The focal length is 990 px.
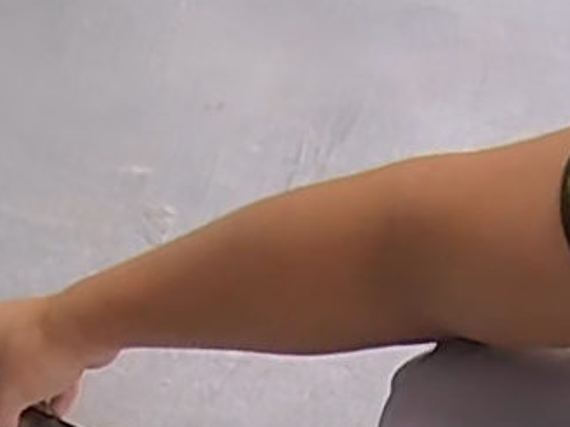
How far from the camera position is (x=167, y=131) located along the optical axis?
0.771m

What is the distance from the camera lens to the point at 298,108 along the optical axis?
789mm

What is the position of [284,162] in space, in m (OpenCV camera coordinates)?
(-0.001, -0.040, 0.780)

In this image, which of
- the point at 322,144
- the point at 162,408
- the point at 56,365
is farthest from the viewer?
the point at 322,144

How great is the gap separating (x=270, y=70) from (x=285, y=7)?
5.9 cm

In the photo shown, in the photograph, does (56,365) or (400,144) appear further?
(400,144)

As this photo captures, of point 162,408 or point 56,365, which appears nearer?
point 56,365

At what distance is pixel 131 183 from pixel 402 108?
0.225 meters

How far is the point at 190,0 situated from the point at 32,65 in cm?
13.8

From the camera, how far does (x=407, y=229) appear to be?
40.1 cm

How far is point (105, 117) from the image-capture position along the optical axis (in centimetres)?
77.3

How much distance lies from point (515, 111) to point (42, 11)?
0.394 m

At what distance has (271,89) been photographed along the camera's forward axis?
0.789 meters

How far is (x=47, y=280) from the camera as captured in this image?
739mm

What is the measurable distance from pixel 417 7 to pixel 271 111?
155 mm

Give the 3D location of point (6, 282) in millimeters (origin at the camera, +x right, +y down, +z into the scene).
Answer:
(-211, 52, 739)

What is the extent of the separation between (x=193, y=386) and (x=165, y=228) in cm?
12.5

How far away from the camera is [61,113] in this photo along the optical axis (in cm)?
78.1

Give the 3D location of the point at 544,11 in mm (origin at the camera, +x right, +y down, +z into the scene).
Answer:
(215, -168, 839)

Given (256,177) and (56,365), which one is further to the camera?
(256,177)

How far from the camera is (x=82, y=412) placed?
2.318 feet

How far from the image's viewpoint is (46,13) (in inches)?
31.99

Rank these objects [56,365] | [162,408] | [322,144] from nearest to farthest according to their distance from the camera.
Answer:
[56,365] → [162,408] → [322,144]
